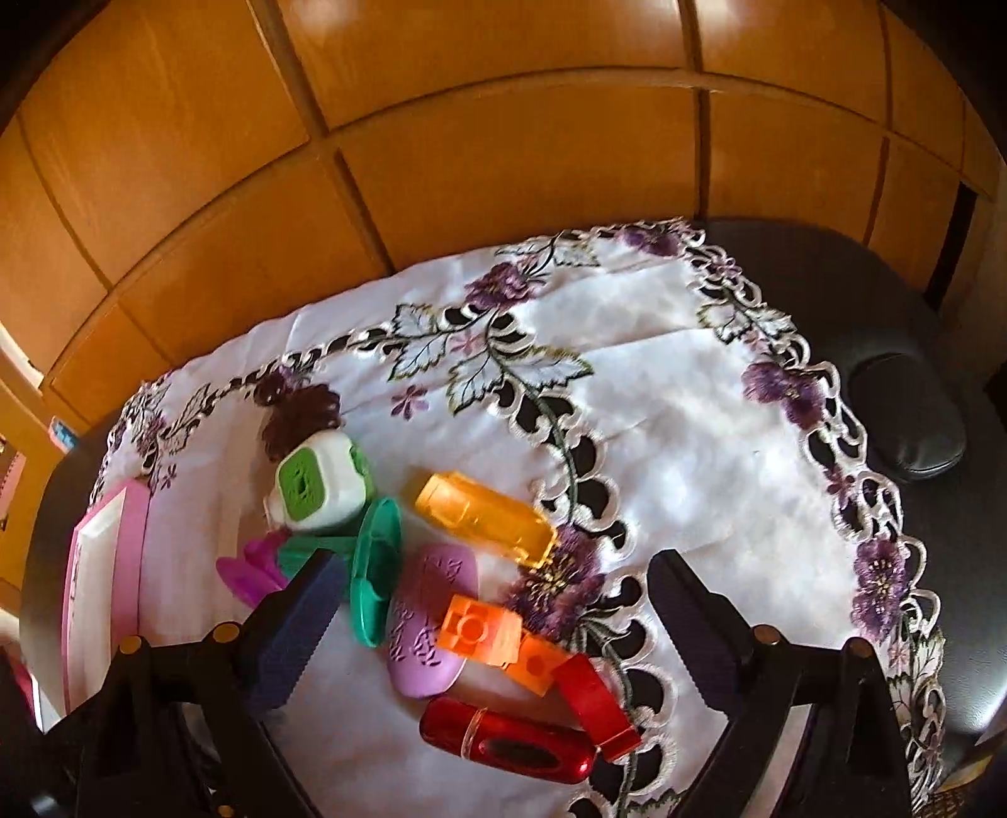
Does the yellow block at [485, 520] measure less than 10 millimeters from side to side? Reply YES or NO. NO
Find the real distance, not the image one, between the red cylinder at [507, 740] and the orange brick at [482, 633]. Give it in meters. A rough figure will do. around 0.05 meters
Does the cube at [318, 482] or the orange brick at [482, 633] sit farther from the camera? the cube
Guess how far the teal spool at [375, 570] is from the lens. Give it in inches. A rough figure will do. around 7 inches
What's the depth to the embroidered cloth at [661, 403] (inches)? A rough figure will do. around 8 inches
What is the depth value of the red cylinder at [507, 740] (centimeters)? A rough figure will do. around 12 centimeters
